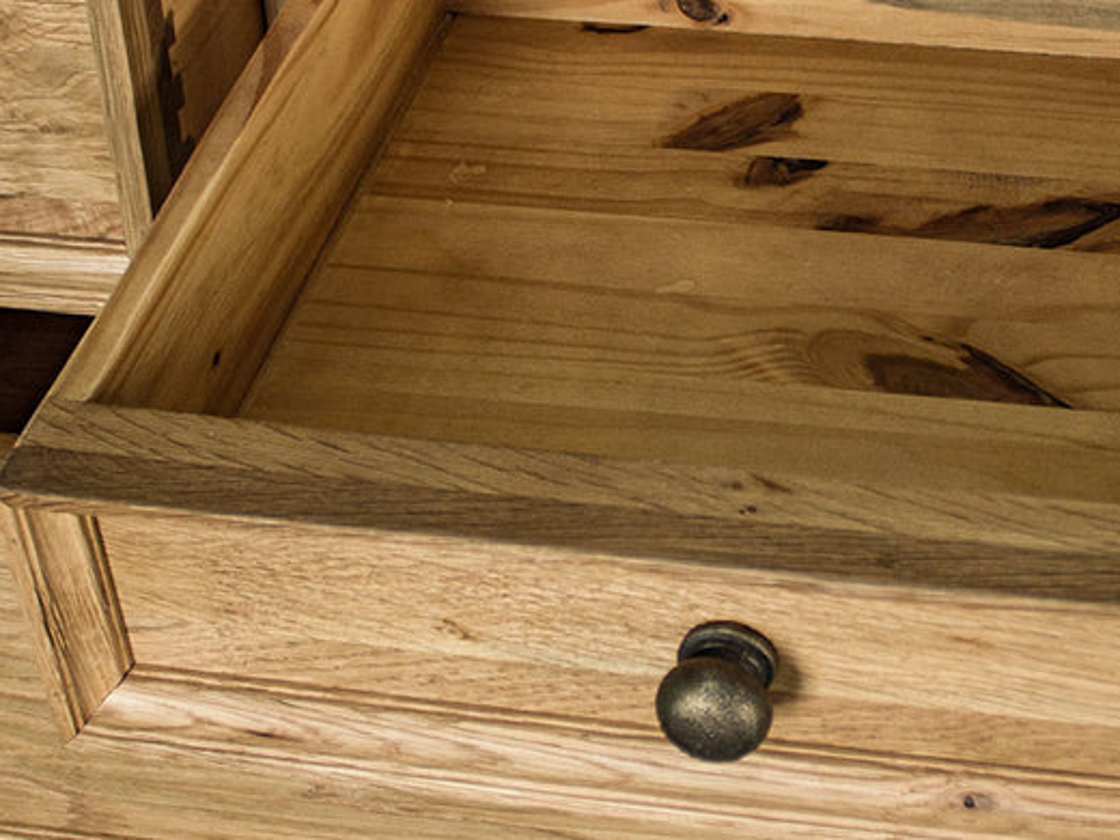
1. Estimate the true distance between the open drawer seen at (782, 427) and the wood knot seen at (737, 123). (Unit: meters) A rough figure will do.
Approximately 0.16 m
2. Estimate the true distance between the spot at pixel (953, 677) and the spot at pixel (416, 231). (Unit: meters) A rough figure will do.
Approximately 0.24 m
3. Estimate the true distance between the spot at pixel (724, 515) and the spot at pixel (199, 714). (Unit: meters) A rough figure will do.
Approximately 0.16 m
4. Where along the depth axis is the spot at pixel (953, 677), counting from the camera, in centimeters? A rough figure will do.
Approximately 75 cm
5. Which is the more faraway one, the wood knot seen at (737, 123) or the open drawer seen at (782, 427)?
The wood knot
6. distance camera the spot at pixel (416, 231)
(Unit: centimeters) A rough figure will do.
Approximately 90 cm
